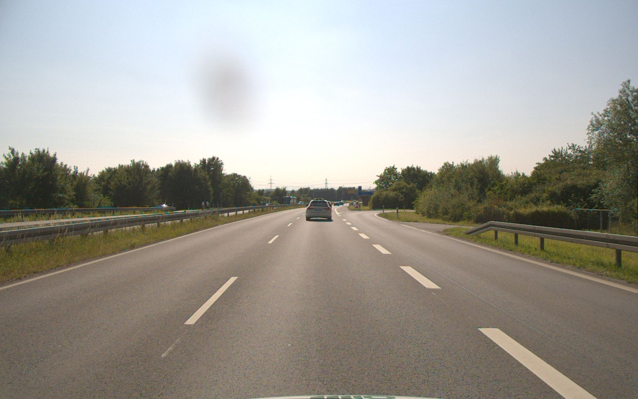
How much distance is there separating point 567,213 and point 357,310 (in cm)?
3888

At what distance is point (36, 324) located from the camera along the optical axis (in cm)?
648

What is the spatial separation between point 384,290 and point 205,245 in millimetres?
9520

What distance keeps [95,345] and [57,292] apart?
3.50 m

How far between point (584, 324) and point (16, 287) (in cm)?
881

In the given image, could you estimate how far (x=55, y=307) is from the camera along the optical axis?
7444 mm

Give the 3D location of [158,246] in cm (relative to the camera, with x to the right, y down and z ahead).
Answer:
(-528, 151, 1705)

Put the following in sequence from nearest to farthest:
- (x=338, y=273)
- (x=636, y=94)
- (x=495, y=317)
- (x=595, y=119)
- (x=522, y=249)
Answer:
(x=495, y=317) → (x=338, y=273) → (x=522, y=249) → (x=636, y=94) → (x=595, y=119)

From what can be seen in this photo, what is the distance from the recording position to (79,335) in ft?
19.4

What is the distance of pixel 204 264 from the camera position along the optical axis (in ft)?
40.7

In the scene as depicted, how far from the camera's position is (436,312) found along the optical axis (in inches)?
293

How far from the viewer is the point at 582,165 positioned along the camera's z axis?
57644 mm

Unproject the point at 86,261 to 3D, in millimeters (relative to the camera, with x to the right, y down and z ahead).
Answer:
(-5823, 1530, 13163)

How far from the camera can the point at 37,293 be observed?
8.61m

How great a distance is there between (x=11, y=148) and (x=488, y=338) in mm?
48240

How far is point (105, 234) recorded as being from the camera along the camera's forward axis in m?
17.6

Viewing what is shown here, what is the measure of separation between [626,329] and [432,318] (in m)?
2.31

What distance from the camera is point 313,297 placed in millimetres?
8477

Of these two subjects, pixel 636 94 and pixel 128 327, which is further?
pixel 636 94

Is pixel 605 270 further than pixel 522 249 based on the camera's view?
No

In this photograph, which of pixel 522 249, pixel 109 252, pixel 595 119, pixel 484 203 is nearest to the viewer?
pixel 109 252

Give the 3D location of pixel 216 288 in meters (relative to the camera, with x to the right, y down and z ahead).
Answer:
(-1.83, 1.49, 9.09)

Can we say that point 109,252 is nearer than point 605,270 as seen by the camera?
No
